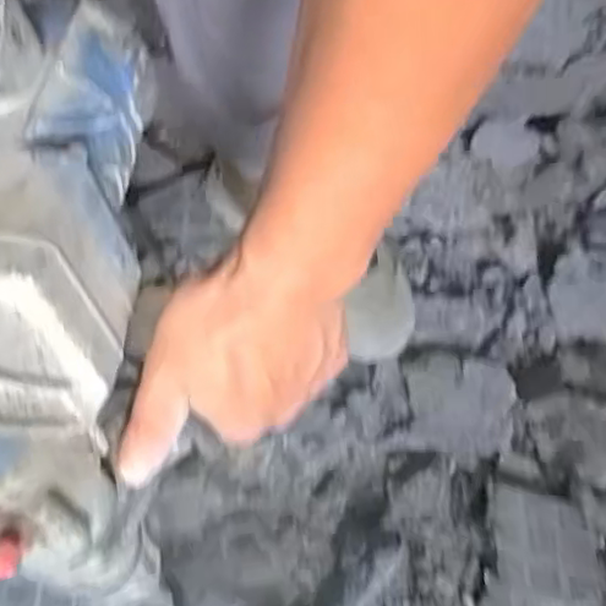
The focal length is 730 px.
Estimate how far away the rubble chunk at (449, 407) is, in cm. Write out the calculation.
Edge pixels: (408, 403), (516, 403)
True size ≈ 8.8 cm
Size in pixels = 516 − 408 = 108 px
Distance = focal length × true size / size in pixels = 730 × 8.8 / 108 = 59.5 cm
